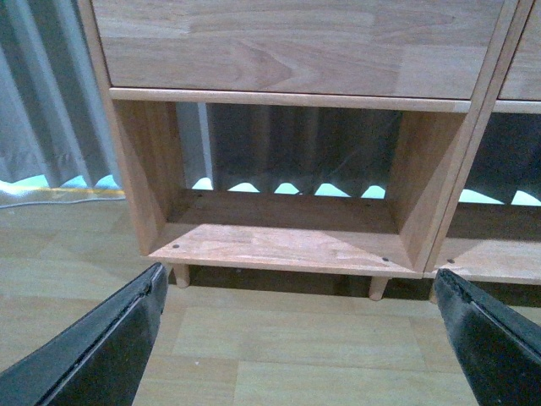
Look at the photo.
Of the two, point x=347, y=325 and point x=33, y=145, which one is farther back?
Point x=33, y=145
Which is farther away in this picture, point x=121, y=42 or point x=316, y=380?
Point x=316, y=380
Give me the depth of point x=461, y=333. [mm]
Roughly 89 mm
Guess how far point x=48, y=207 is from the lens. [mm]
Roughly 1131 mm
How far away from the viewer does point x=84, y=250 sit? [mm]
Roughly 953 mm
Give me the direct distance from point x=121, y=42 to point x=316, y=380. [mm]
Roughly 655 mm
